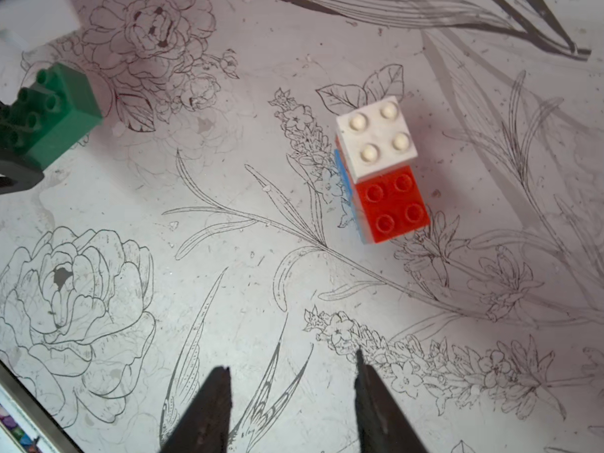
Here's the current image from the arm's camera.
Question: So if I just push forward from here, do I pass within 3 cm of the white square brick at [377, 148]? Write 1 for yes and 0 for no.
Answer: 0

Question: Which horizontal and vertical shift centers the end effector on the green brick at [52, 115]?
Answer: 13.4 cm left and 4.2 cm up

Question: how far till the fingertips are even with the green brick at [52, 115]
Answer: 12.0 cm

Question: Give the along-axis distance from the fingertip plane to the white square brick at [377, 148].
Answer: 9.7 cm

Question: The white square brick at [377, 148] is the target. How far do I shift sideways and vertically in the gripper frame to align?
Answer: 4.1 cm right and 3.2 cm up

